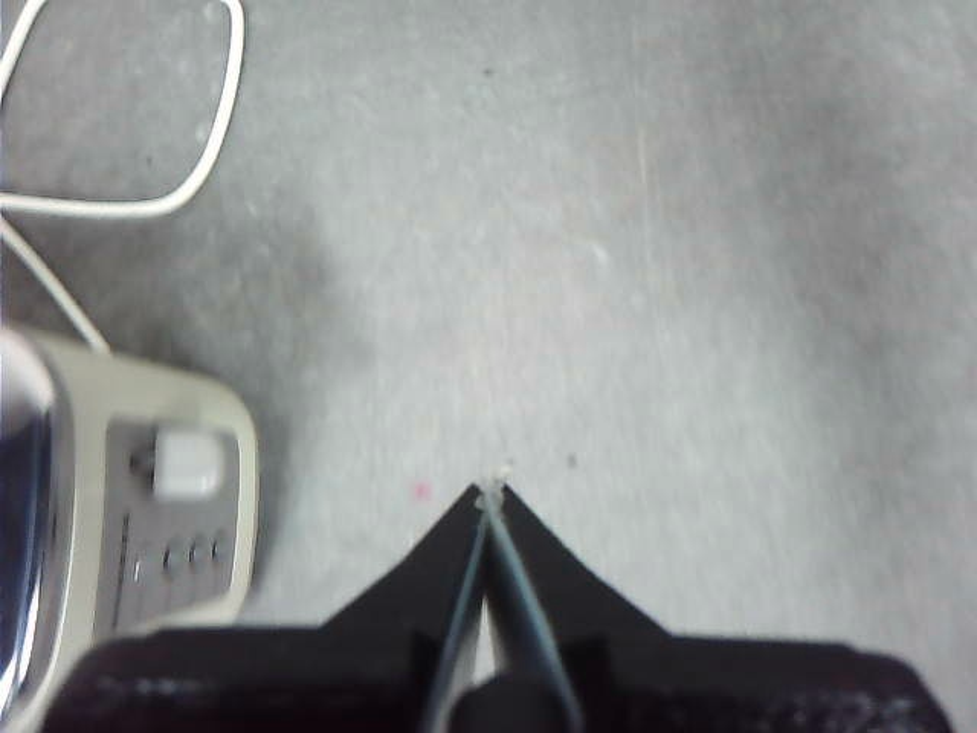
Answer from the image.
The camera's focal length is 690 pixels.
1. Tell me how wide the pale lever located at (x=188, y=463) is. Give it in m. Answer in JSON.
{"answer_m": 0.027}
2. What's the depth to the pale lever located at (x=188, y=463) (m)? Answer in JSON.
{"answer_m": 0.269}
